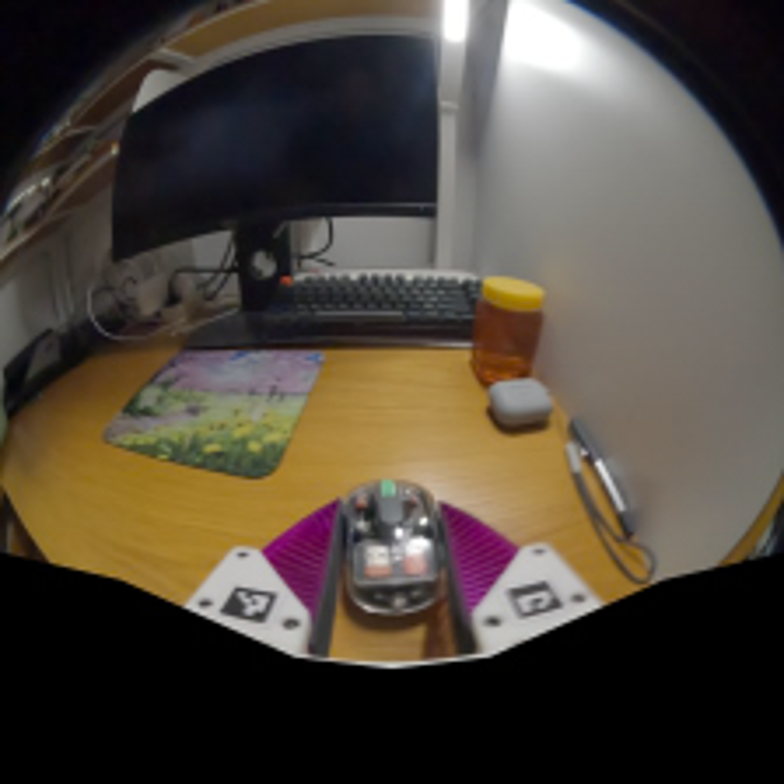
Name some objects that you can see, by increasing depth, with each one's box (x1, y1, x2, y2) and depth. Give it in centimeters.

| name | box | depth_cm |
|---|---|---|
| gray pen | [570, 420, 634, 539] | 26.2 |
| orange jar yellow lid | [483, 276, 546, 312] | 29.3 |
| floral mouse pad | [105, 350, 322, 480] | 29.5 |
| black keyboard | [189, 273, 483, 350] | 40.8 |

